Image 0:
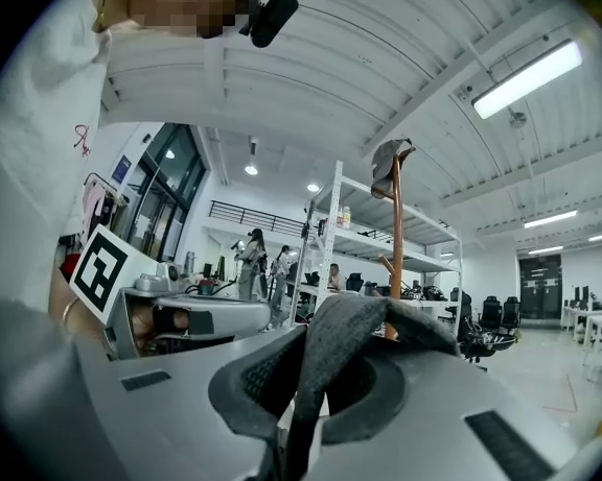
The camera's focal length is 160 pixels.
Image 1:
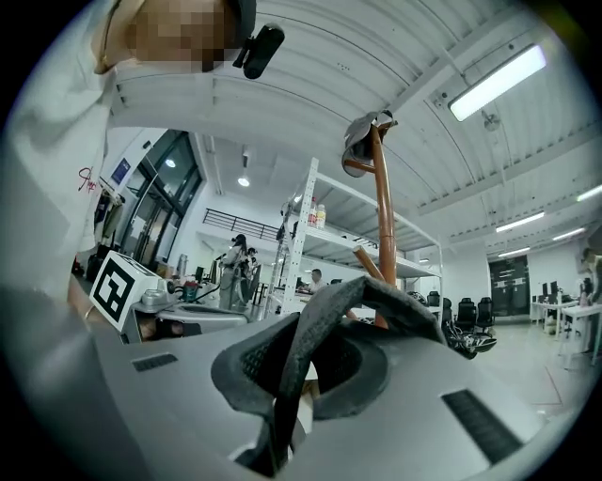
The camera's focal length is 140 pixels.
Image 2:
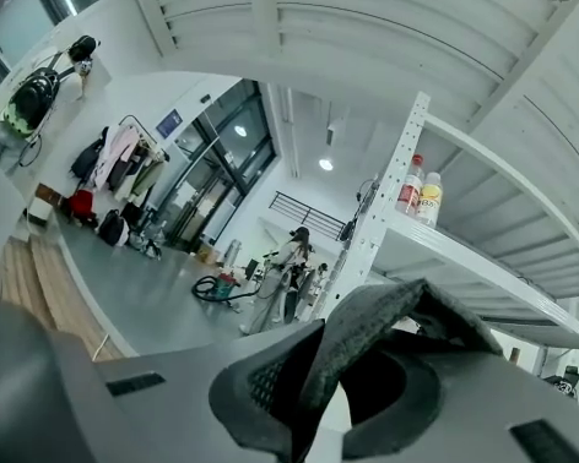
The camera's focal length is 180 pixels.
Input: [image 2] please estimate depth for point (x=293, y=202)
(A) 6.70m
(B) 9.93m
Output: (A)
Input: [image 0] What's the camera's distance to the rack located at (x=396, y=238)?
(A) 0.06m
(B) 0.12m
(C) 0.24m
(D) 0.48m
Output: (D)
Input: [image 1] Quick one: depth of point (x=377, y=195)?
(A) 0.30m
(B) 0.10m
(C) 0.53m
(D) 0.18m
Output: (A)
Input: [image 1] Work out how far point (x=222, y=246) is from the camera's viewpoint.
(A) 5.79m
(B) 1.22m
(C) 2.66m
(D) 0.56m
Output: (A)
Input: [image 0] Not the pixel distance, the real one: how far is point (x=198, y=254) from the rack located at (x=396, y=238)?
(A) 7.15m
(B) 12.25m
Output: (A)
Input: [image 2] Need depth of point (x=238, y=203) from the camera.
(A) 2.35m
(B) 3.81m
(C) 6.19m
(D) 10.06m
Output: (C)
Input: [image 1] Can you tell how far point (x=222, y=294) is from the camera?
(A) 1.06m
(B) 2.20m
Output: (B)
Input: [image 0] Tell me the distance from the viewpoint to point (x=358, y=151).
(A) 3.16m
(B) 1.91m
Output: (B)
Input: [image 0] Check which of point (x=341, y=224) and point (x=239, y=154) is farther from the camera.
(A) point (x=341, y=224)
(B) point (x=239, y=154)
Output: (B)
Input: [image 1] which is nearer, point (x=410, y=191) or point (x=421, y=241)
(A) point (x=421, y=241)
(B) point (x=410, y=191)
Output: (A)
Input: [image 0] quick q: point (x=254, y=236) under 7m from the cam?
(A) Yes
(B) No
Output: (A)
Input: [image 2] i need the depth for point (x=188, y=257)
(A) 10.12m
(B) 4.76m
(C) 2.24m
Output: (B)
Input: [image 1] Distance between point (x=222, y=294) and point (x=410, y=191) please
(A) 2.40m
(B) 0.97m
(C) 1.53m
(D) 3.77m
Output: (D)
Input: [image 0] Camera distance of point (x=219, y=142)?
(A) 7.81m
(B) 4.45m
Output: (B)
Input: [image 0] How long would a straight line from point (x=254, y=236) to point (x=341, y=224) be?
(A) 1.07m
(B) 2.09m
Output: (B)
